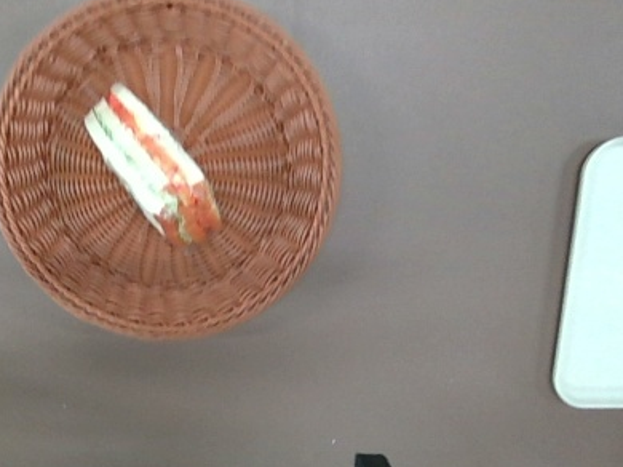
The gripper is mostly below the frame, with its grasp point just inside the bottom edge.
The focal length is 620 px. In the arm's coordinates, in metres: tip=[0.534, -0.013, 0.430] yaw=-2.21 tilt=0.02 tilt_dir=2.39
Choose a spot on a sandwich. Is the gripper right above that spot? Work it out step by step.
Sandwich: pixel (149, 165)
Spot straight below the gripper: (206, 236)
Offset right in the image ≈ -0.041 m
Offset up in the image ≈ 0.068 m
Image right, in the arm's axes = (cos(yaw), sin(yaw)) = (cos(-2.21), sin(-2.21)) = (-0.597, -0.803)
Image up, in the arm's axes = (-sin(yaw), cos(yaw)) = (0.803, -0.597)
Move = offset right × image right + offset up × image up = -0.041 × (-0.597, -0.803) + 0.068 × (0.803, -0.597) = (0.079, -0.008) m
Target = tip + move = (0.534, -0.013) + (0.079, -0.008) = (0.613, -0.021) m
Length of the move = √(0.079² + (-0.008)²) = 0.079 m
Lined up (within 0.02 m)? 0.079 ≥ 0.02, so no
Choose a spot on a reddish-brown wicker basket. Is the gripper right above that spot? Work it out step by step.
Reddish-brown wicker basket: pixel (58, 247)
Spot straight below the gripper: (206, 236)
Offset right in the image ≈ -0.134 m
Offset up in the image ≈ -0.006 m
Image right, in the arm's axes = (cos(yaw), sin(yaw)) = (cos(-2.21), sin(-2.21)) = (-0.597, -0.803)
Image up, in the arm's axes = (-sin(yaw), cos(yaw)) = (0.803, -0.597)
Move = offset right × image right + offset up × image up = -0.134 × (-0.597, -0.803) + (-0.006) × (0.803, -0.597) = (0.075, 0.111) m
Target = tip + move = (0.534, -0.013) + (0.075, 0.111) = (0.609, 0.098) m
Length of the move = √(0.075² + 0.111²) = 0.134 m
Lined up (within 0.02 m)? 0.134 ≥ 0.02, so no
